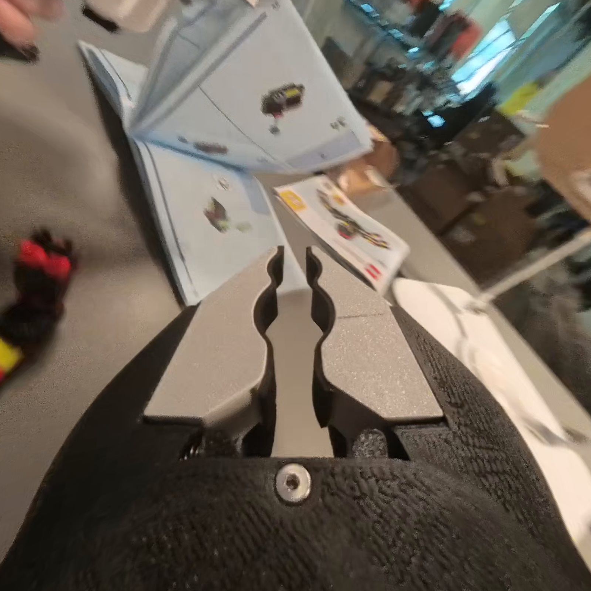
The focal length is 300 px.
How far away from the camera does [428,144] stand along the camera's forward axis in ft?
12.27

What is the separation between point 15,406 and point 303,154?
0.20 m

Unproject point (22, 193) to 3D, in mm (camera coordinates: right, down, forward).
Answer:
(-146, -56, 157)

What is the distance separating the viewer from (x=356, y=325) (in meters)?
0.09

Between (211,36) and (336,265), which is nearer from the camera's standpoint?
(336,265)

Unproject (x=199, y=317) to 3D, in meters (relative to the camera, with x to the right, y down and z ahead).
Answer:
(-0.029, 0.006, 0.092)

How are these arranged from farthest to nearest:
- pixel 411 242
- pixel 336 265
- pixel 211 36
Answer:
pixel 411 242 → pixel 211 36 → pixel 336 265

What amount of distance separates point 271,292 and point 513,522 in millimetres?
81

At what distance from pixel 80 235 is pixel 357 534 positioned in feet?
0.60

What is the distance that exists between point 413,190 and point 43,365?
290.8 centimetres

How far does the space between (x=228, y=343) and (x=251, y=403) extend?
1.9 centimetres

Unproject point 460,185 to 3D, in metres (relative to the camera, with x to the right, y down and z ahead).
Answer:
(1.348, -0.911, 2.365)

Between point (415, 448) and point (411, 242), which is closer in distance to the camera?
point (415, 448)

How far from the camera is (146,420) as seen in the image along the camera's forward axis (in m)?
0.07

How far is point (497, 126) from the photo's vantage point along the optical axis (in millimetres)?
3049

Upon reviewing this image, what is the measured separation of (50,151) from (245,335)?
0.635 feet

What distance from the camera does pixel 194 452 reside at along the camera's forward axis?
64 millimetres

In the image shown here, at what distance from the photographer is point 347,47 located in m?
3.31

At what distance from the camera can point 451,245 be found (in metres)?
2.50

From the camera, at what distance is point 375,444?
6.1cm

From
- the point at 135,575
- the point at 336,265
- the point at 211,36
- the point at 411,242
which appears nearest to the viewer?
the point at 135,575

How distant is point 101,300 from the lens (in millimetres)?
151

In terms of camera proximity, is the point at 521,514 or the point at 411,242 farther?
the point at 411,242
